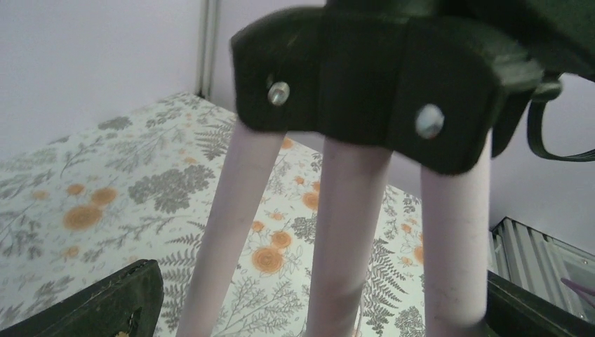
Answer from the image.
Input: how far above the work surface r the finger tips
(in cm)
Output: Approximately 25.3 cm.
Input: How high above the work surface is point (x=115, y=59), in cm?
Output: Approximately 10.8 cm.
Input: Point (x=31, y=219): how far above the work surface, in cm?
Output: Approximately 0.0 cm.
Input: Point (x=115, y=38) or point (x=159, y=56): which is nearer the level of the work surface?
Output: Point (x=159, y=56).
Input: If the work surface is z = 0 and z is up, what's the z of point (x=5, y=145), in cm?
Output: Approximately 2.1 cm.
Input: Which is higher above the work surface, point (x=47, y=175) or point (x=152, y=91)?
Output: Point (x=152, y=91).
